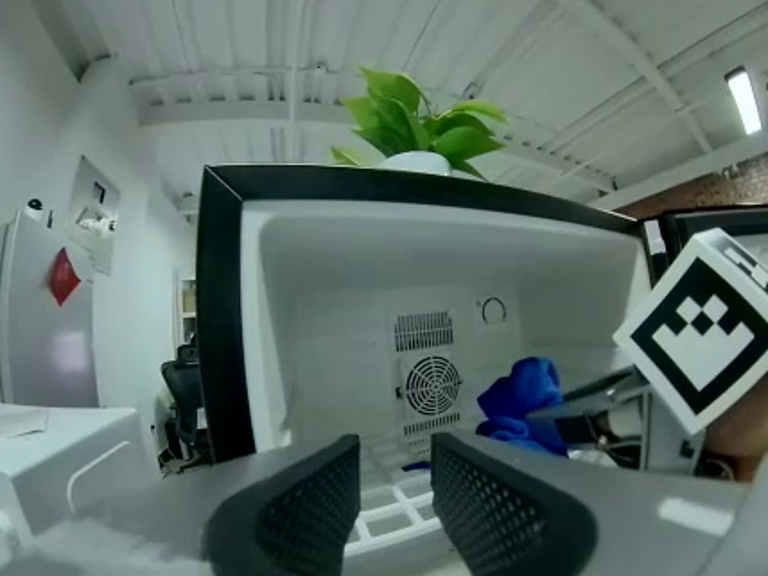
- the round fan grille - width: 78 millimeters.
- the round fan grille depth estimate: 349 millimeters.
